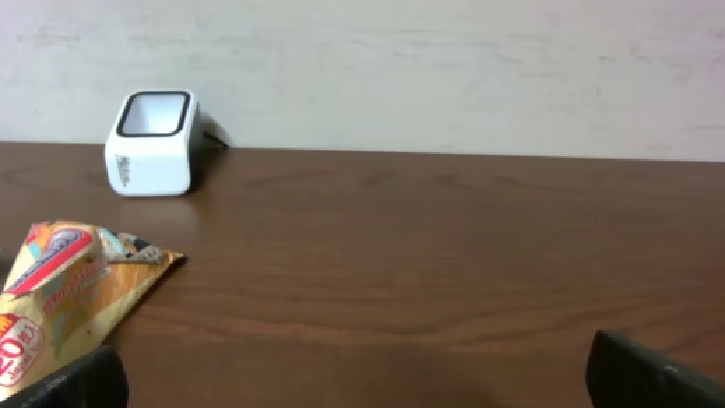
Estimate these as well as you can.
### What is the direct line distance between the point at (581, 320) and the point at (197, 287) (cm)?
about 30.1cm

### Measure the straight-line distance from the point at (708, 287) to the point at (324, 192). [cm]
about 36.3cm

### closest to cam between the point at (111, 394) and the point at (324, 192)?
the point at (111, 394)

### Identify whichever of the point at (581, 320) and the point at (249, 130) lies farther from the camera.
the point at (249, 130)

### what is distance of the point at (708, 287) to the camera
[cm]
about 38.3cm

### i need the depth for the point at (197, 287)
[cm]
about 36.3cm

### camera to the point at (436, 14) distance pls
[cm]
about 53.0cm

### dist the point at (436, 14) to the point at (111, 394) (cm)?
about 53.0cm

